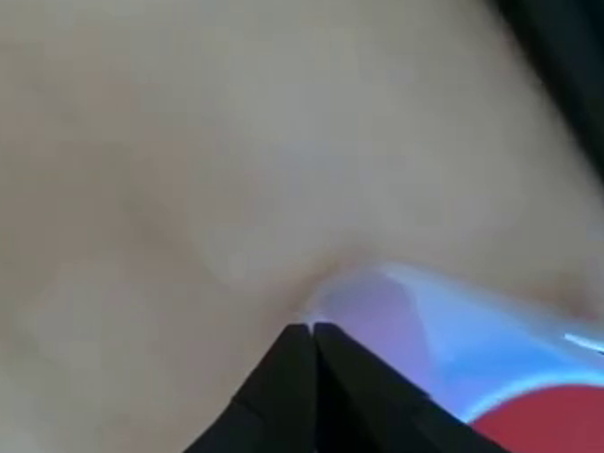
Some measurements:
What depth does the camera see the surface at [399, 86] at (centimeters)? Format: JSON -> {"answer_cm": 16}
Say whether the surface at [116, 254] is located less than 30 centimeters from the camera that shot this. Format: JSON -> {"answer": true}
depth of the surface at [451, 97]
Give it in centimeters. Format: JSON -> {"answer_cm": 17}
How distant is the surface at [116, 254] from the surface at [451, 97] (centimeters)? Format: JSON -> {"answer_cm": 10}
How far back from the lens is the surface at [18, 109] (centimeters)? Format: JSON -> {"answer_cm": 14}
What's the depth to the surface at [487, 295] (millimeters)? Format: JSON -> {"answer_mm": 187}
